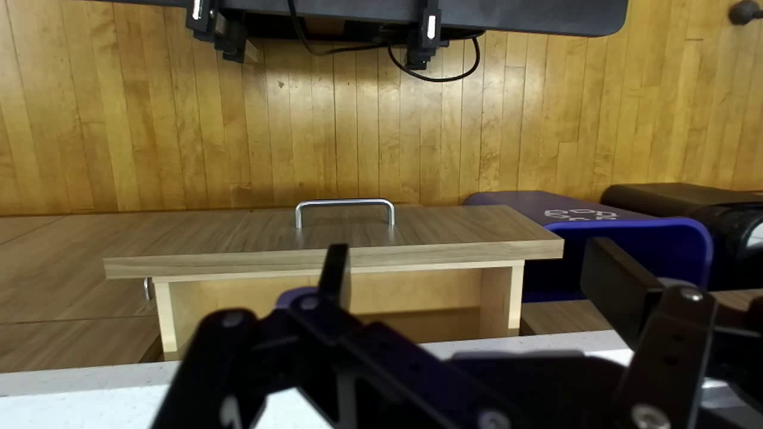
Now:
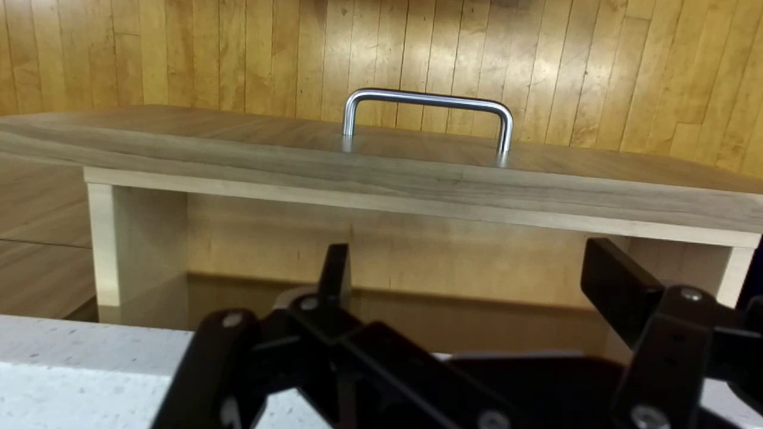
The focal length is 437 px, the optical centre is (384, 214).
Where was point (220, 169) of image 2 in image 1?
[232, 267]
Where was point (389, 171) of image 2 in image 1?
[323, 256]
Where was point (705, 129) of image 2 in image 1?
[580, 144]
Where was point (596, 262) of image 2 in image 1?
on the gripper
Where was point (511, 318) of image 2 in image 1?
[418, 321]
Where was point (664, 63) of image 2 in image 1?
[540, 98]
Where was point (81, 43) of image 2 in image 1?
[52, 133]
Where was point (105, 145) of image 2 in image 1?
[166, 263]
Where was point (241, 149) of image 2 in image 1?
[242, 256]
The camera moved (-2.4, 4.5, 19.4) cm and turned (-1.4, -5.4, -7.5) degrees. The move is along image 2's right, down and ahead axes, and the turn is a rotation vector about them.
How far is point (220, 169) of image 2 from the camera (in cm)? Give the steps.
In image 1: (232, 267)
Lens distortion: small
Corrected for the turn = (232, 267) rotated by (1.4, 5.4, 7.5) degrees = (272, 238)
Shift in y = 238 - 169 = 69 px
Pixels from centre = 238 - 214 = 24 px
Depth = (focal length * move down - pixels from centre * move ahead) / shift = (437 * 4.5 - 24 * 19.4) / 69 = (1966.5 - 465.6) / 69 = 1500.9 / 69 = 21.8 cm
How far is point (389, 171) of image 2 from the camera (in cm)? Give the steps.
In image 1: (323, 256)
Lens distortion: small
Corrected for the turn = (323, 256) rotated by (1.4, 5.4, 7.5) degrees = (360, 239)
Shift in y = 239 - 171 = 68 px
Pixels from centre = 239 - 214 = 25 px
Depth = (focal length * move down - pixels from centre * move ahead) / shift = (437 * 4.5 - 25 * 19.4) / 68 = (1966.5 - 485) / 68 = 1481.5 / 68 = 21.8 cm
